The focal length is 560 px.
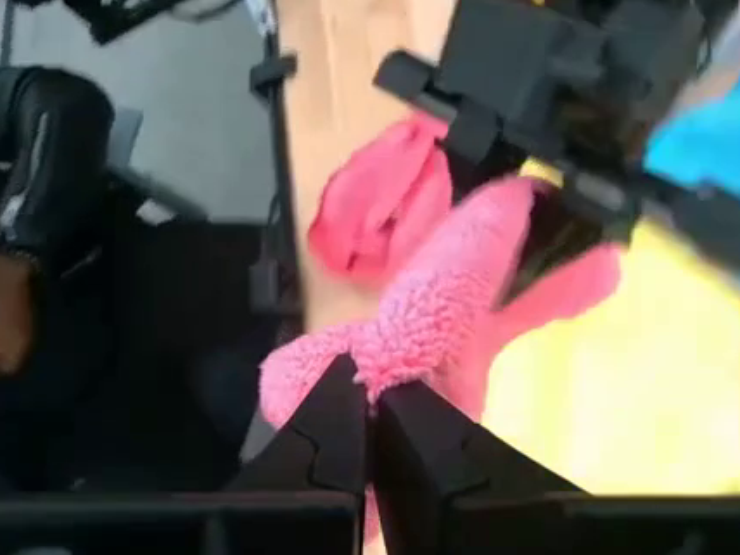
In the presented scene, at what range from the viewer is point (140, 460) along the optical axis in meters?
0.621

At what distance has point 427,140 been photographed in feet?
1.606

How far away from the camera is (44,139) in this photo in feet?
1.878

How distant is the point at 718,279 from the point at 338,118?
358mm

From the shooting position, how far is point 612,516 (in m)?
0.037

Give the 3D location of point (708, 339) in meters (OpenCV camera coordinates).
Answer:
(0.226, 0.042, 0.398)

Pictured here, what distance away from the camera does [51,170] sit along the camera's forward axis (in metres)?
0.582

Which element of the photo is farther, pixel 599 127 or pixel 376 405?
pixel 599 127

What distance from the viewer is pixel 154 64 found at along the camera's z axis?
712 millimetres

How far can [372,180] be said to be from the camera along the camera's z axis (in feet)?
1.619

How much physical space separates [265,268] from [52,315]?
1.191 ft

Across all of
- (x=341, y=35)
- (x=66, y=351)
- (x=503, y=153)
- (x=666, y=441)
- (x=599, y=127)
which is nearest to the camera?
(x=599, y=127)

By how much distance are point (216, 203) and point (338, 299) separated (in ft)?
0.641

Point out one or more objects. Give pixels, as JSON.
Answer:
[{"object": "pink towel", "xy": [426, 317]}]

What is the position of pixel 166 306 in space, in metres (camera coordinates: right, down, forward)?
(-0.239, 0.034, 0.642)

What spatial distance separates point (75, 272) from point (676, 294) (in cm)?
66.6

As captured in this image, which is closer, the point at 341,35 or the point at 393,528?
the point at 393,528

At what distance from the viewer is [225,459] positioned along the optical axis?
588 millimetres
